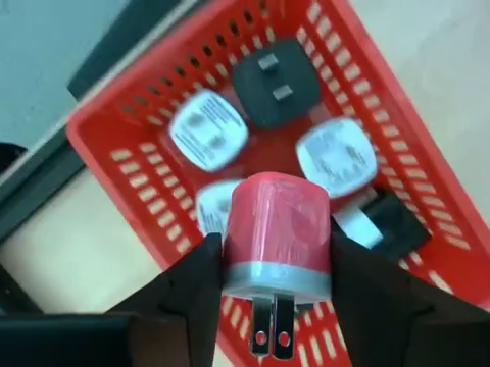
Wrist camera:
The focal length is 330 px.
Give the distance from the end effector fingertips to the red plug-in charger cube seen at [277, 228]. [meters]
0.023
